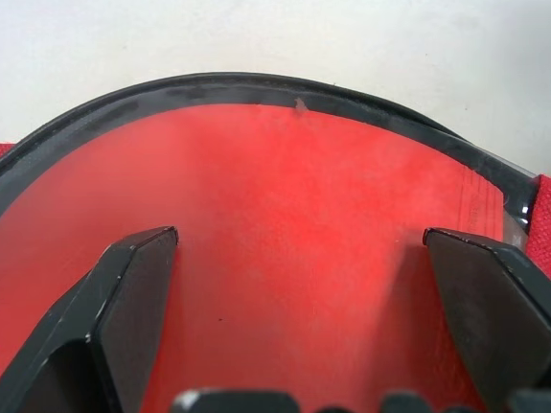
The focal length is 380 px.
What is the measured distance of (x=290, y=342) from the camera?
9.3 cm

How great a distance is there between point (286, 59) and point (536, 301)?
0.13m

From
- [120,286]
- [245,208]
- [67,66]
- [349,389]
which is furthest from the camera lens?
[67,66]

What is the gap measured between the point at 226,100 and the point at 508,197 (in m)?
0.09

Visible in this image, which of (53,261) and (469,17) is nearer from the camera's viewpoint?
(53,261)

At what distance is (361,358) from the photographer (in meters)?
0.09

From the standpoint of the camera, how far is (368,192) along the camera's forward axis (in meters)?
0.11

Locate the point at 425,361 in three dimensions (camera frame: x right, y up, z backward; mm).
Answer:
(36, -37, -90)

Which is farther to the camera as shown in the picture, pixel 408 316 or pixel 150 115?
pixel 150 115

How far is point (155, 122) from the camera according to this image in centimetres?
12.3

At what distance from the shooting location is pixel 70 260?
0.10 meters

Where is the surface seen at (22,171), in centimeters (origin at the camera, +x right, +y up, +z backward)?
(-7.7, 1.1, -11.3)

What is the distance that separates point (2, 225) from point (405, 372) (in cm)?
11.4

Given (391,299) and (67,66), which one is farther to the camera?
(67,66)

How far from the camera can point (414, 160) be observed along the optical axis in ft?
0.39

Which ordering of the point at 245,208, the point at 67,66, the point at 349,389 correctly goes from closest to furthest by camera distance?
the point at 349,389
the point at 245,208
the point at 67,66

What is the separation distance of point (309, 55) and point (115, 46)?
87 millimetres

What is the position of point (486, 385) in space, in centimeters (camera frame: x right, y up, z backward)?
(4.2, -3.6, -7.5)

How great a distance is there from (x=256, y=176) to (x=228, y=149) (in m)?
0.01

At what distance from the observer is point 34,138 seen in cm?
11.6

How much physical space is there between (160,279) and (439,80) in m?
0.14

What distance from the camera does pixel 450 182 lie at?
114 mm

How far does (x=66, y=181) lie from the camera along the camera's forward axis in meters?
0.11
